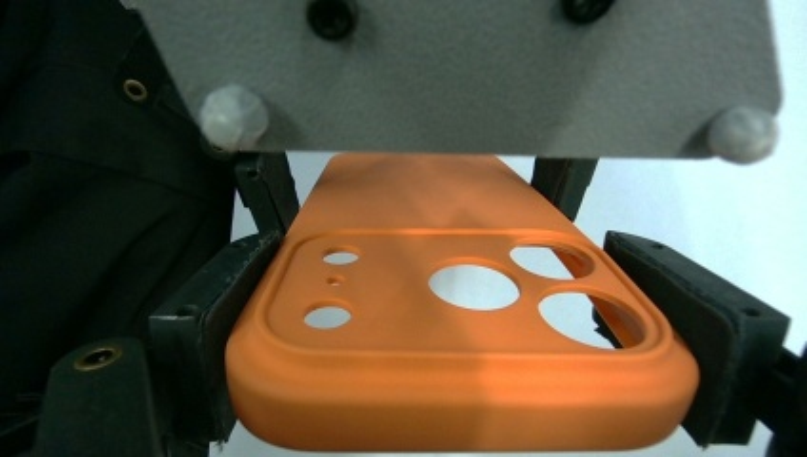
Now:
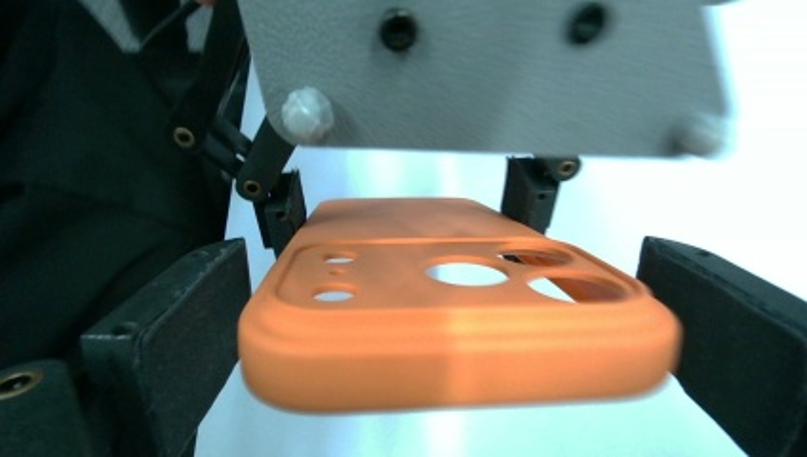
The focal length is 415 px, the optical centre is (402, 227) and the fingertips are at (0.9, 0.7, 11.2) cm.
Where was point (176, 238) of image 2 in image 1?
[189, 205]
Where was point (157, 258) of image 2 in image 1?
[171, 225]
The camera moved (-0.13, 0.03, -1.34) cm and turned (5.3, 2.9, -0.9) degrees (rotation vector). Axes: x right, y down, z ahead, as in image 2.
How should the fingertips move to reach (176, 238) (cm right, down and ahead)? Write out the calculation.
Match in image 1: (189, 205)
Lens distortion: small
Corrected for the turn = (189, 205) rotated by (-5.3, -2.9, 0.9) degrees = (162, 240)
Parallax in x = 162 - 176 = -14 px
Pixels from centre = 162 - 402 = -240 px
Depth = (focal length × move right - pixels from centre × move ahead) / parallax = (415 × (-0.13) - (-240) × (-1.34)) / (-14) = (-53.95 - 321.6) / (-14) = -375.55 / (-14) = 26.8 cm
Right of the camera ≈ -14.7 cm
Down from the camera ≈ 0.7 cm
Offset = (right, down, depth) - fingertips = (-14.7, 0.7, 26.8) - (0.9, 0.7, 11.2) = (-15.6, 0.0, 15.6) cm
Would the fingertips close on that exact spot? no
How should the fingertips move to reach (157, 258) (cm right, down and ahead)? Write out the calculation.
Match in image 1: (171, 225)
Lens distortion: small, but the shift is too small to rely on once the turn is undone
Estimated depth ≈ 26.4 cm
Right of the camera ≈ -15.8 cm
Down from the camera ≈ 1.9 cm
Offset = (right, down, depth) - fingertips = (-15.8, 1.9, 26.4) - (0.9, 0.7, 11.2) = (-16.7, 1.2, 15.2) cm
Would the fingertips close on that exact spot? no
